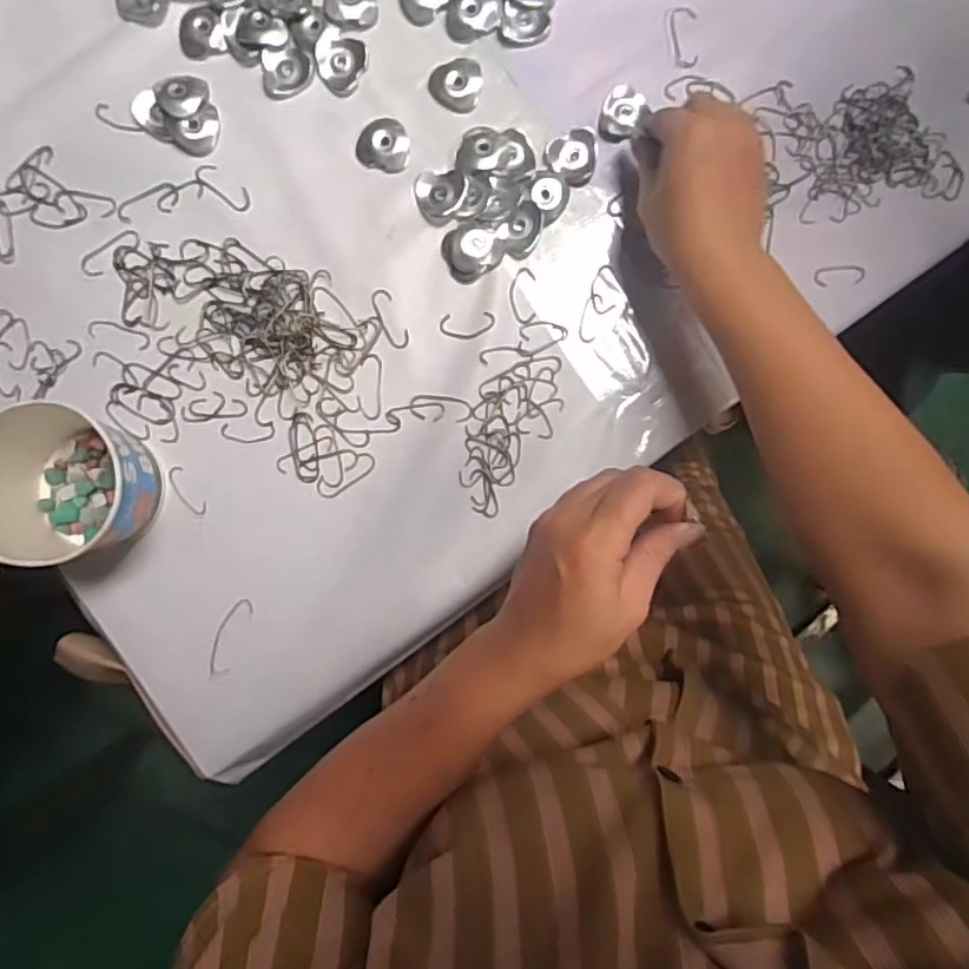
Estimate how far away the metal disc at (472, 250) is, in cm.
46.1
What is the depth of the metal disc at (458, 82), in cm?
46.6
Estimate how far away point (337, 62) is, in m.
0.459
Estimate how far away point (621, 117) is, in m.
0.457
